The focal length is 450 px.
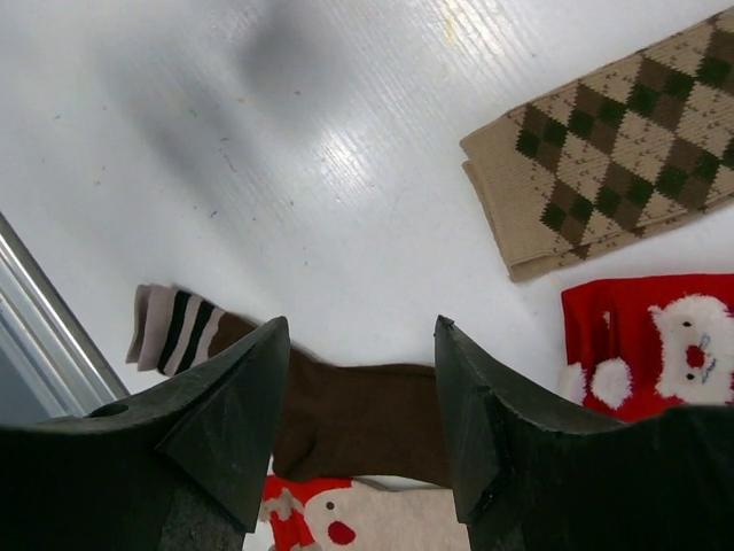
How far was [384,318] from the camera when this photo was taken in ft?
0.94

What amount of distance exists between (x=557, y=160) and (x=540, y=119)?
22 mm

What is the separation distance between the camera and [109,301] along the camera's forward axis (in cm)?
36.8

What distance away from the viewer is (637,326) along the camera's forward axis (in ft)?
0.76

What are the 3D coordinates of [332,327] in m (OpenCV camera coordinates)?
(-0.029, 0.036, 0.302)

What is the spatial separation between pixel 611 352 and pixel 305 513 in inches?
9.52

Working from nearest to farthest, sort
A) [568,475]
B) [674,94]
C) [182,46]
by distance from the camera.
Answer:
1. [568,475]
2. [674,94]
3. [182,46]

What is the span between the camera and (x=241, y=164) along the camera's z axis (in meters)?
0.30

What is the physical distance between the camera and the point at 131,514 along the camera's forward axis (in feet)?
0.20

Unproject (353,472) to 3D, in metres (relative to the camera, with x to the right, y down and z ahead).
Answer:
(-0.016, 0.139, 0.315)

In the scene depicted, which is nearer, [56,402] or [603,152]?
[603,152]

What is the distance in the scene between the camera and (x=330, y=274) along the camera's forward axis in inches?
11.56

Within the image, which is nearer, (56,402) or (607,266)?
(607,266)

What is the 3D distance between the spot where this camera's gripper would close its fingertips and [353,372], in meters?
0.16

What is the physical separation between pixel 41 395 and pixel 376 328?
13.64 inches

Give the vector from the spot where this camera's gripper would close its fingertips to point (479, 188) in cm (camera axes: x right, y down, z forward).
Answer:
(5.9, -6.2, 8.6)

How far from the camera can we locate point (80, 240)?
36.4 centimetres

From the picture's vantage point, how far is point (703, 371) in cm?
22.8

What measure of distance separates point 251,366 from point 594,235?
191 millimetres

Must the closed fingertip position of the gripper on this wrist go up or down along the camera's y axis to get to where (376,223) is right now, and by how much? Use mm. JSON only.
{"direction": "up", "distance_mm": 49}

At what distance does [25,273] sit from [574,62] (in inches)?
17.81

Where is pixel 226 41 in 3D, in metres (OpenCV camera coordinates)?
(-0.094, -0.145, 0.282)

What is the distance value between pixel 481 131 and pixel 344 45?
0.319 feet

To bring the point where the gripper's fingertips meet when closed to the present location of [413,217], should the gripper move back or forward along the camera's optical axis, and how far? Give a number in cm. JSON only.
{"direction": "forward", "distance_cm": 11.7}

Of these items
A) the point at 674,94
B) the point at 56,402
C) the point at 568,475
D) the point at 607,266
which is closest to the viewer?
the point at 568,475

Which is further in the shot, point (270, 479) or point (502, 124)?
point (270, 479)

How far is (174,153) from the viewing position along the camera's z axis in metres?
0.31
